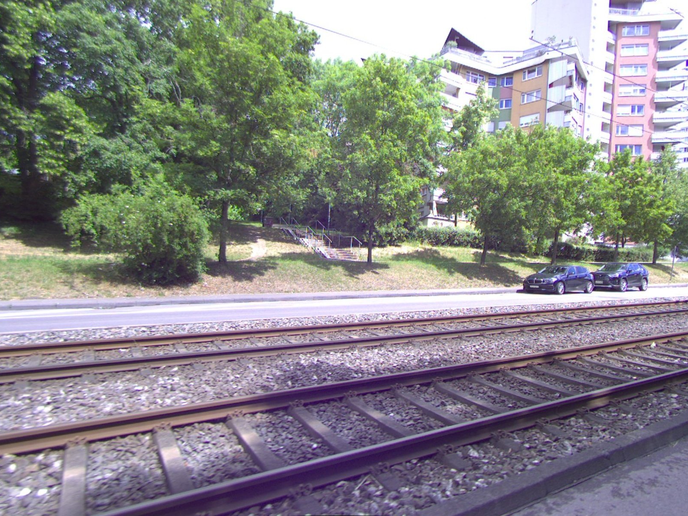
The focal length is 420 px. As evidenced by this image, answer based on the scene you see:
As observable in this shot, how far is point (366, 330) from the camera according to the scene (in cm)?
879

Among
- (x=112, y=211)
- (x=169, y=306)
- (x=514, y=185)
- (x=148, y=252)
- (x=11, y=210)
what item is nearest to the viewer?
(x=169, y=306)

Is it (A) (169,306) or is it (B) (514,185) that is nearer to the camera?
(A) (169,306)

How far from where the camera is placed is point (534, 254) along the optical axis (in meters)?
37.6

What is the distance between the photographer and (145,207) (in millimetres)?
14345

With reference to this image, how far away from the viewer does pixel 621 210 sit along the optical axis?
34.9 m

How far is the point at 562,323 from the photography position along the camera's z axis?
10489 millimetres

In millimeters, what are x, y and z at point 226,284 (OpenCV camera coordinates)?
(-4458, 978, 16041)

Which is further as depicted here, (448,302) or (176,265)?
(176,265)

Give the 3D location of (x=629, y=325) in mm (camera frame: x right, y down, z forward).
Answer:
(6970, 1585, 10333)

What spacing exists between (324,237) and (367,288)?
15.0m

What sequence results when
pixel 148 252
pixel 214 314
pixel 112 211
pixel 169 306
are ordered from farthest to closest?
1. pixel 148 252
2. pixel 112 211
3. pixel 169 306
4. pixel 214 314

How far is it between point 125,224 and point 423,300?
10.2 meters

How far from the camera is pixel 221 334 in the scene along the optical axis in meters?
7.65

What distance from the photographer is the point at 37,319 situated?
29.0ft

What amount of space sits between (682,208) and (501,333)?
40.6 m

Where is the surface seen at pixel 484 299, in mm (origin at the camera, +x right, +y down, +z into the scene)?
(5123, 1431, 15392)

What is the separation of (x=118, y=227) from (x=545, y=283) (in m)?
18.8

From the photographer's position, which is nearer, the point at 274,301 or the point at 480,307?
the point at 480,307

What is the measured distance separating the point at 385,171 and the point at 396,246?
8.99 metres

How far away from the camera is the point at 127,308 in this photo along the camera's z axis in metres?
11.0

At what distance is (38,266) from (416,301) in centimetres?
1279

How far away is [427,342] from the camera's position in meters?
7.70
